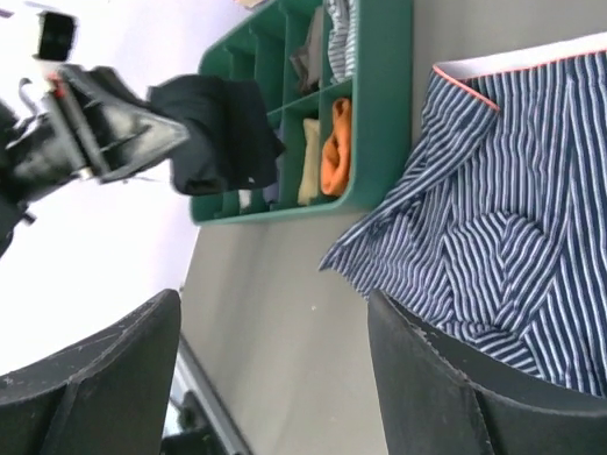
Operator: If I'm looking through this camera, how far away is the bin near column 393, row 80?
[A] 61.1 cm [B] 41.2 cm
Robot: [B]
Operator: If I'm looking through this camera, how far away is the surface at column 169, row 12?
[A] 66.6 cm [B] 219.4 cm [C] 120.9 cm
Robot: [A]
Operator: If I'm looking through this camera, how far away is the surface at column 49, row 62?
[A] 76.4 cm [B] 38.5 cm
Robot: [B]
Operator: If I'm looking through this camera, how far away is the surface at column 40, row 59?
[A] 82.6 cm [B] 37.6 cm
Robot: [B]
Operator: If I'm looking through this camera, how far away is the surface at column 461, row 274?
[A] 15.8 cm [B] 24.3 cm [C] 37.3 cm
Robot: [C]
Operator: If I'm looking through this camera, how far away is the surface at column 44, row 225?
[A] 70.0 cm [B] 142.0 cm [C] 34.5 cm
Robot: [A]
